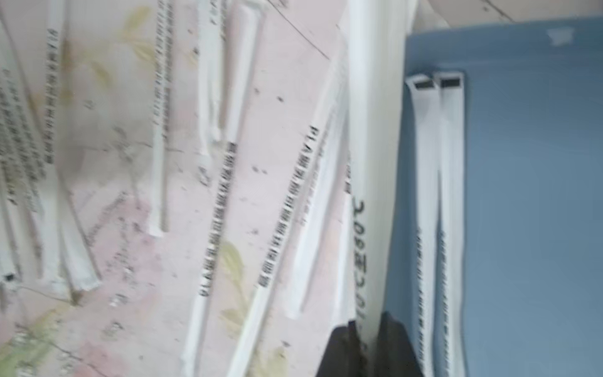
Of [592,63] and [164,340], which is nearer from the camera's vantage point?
[592,63]

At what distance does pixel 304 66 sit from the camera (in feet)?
0.789

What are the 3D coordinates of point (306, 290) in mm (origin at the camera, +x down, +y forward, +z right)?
(52, 257, 5)

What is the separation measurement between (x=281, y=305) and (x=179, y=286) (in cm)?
7.7

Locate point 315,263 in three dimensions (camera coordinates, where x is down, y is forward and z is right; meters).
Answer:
(0.038, 0.252, 0.010)

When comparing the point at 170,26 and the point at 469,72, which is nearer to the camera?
the point at 469,72

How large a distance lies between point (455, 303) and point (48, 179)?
309 millimetres

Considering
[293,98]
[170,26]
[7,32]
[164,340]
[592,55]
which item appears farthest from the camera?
[7,32]

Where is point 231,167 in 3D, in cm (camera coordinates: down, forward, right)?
(-1.4, 27.3, -4.1)

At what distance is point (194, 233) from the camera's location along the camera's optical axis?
29.3 centimetres

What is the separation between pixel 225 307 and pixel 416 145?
156 millimetres

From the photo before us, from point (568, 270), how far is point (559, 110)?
0.220ft

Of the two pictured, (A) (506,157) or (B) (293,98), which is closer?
(A) (506,157)

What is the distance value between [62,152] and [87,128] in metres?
0.031

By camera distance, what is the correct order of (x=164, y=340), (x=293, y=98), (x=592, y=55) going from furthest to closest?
(x=164, y=340), (x=293, y=98), (x=592, y=55)

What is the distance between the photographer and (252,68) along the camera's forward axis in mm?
258

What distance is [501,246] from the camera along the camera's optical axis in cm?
19.5

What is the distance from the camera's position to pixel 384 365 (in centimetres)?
8.5

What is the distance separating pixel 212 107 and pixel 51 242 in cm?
17.6

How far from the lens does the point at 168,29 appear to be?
0.286 m

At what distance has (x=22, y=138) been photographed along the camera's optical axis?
36.6 centimetres

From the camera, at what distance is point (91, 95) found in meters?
0.327

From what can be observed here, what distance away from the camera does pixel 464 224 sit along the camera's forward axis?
0.202 m
